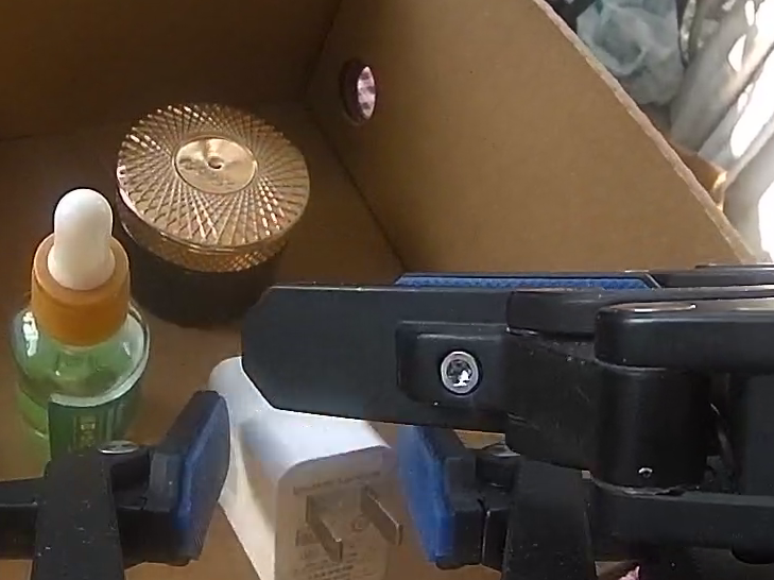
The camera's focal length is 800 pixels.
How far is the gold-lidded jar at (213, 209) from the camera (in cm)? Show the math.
Actual size: about 6.5 cm
Endpoints: (213, 104), (213, 324)
Size in the image = 324 - 104 = 220 px
Distance from the camera = focal length * actual size / size in the image = 800 * 6.5 / 220 = 23.6 cm
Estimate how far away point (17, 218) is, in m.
0.242
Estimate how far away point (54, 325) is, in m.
0.163
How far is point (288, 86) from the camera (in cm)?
30.2
